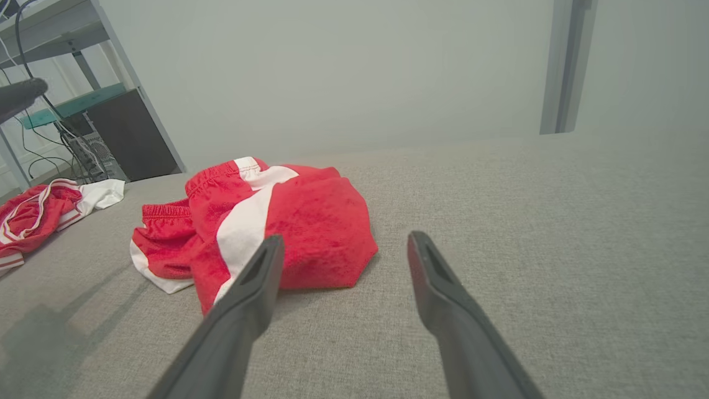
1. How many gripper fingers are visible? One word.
Two
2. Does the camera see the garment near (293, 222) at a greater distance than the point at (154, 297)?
no
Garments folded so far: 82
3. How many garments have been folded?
82 garments have been folded so far.
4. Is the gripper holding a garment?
No, it's empty.
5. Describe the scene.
Two dark gripper fingers reach over a flat grey surface with a crumpled red and white garment on it. Another red and white garment lies at the left edge. Behind are a pale wall or panel and, at the upper left, some cables and dark equipment.
